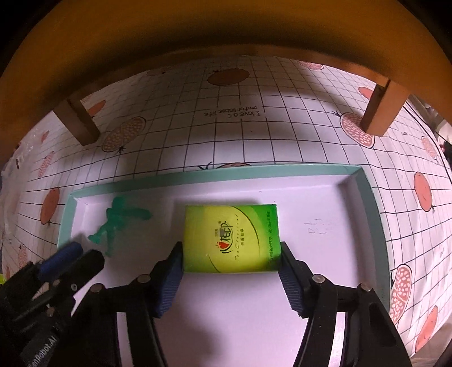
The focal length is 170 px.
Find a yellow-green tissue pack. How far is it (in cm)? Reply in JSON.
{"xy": [223, 238], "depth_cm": 10.8}
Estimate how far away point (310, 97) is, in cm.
20.6
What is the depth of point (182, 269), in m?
0.10
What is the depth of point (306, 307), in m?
0.06
